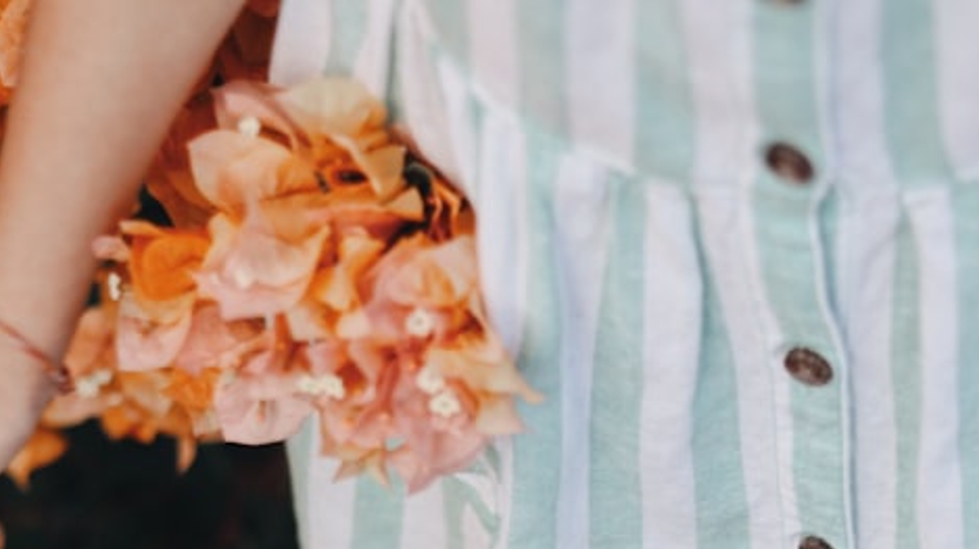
The range from the camera to the spot at [633, 347] is 87 centimetres.
The range from the camera to the orange bougainvillea cluster located at [297, 295] is 86 centimetres.
The range from the camera to the spot at [266, 297] is 86 centimetres.
The range from the camera to the spot at [664, 527] is 92 centimetres.
The range from the camera to the spot at [53, 188] is 87 centimetres.
The distance separating the spot at [266, 297] and the orange bougainvillea cluster located at [297, 295] is roughly 1 centimetre.
Straight-line distance, the spot at [53, 188] to the spot at [633, 347]: 18 centimetres.
